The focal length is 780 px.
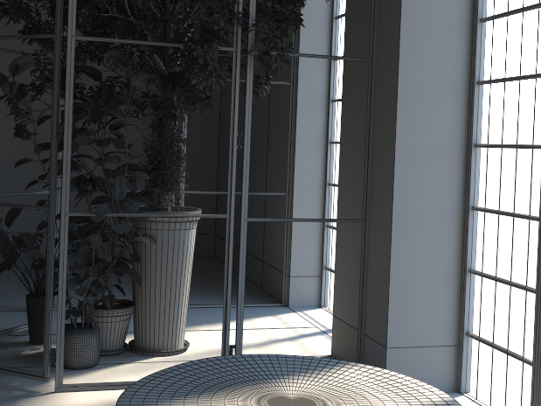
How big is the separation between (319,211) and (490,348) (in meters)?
3.11

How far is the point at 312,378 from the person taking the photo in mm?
4261

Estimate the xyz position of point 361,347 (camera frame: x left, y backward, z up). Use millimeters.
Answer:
(-643, -5562, -1020)

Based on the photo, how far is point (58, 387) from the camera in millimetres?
4988

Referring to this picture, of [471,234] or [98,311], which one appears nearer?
[471,234]

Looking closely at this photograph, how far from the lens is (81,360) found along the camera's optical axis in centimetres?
548

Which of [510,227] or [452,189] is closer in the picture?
[510,227]

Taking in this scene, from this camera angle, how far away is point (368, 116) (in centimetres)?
545

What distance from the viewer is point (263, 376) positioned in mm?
4250

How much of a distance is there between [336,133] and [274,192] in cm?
86

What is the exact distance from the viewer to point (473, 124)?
5.19 m

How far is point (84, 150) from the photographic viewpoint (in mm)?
6335

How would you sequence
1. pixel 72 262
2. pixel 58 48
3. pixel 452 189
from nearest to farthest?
pixel 58 48 → pixel 452 189 → pixel 72 262

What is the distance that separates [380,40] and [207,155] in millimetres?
6003

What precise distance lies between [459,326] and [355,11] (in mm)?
2407

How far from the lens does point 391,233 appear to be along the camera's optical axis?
515 centimetres

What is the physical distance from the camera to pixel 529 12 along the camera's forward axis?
4.65 metres

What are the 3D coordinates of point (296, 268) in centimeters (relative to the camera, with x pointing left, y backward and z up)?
(-26, -787, -65)

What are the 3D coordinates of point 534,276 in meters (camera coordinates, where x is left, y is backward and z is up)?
(-1.55, -4.60, -0.43)

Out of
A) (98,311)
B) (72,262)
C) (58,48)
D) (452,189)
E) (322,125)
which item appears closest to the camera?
(58,48)

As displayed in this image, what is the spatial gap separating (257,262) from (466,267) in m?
4.05

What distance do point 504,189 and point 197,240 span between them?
22.2 ft
